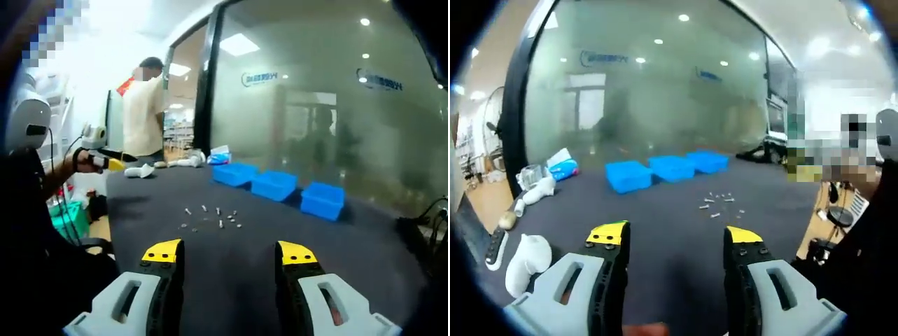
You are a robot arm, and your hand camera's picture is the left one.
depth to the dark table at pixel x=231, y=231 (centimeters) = 28
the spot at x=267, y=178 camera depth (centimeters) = 54
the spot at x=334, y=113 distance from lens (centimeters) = 48
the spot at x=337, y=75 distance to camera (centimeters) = 41
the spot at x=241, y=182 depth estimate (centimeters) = 54
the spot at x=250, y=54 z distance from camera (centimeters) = 69
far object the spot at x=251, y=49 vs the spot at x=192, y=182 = spot at x=251, y=49
